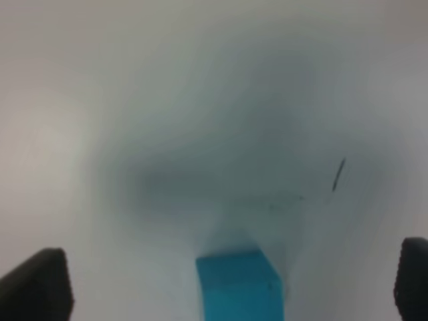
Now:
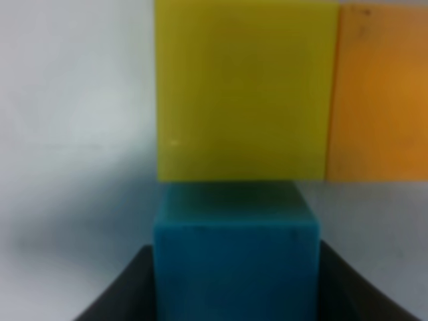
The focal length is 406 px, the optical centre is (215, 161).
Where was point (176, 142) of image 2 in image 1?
out of view
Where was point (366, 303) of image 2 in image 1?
on the gripper
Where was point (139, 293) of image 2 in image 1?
out of view
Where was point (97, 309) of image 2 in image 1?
on the gripper
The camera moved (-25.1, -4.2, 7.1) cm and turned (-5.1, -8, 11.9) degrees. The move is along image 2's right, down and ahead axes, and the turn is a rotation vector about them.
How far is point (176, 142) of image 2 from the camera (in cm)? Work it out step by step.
Same point in image 1: out of view, so can't triangulate
Depth ~ 9.5 cm
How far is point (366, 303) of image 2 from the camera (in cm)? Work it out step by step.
Same point in image 1: it moves with the camera, so can't triangulate
Depth ~ 9.4 cm
